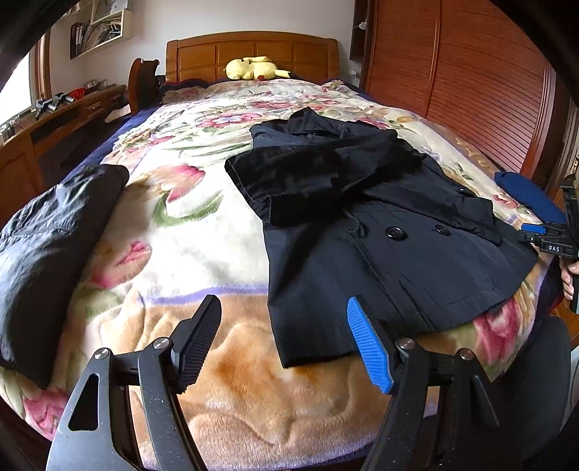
depth diff the spot at x=415, y=197 - the spot at x=248, y=302:
4.6 inches
range the spot at x=415, y=197 to the spot at x=218, y=198:
11.4 inches
the spot at x=159, y=70 vs the spot at x=340, y=292 depth delta:
38.5 inches
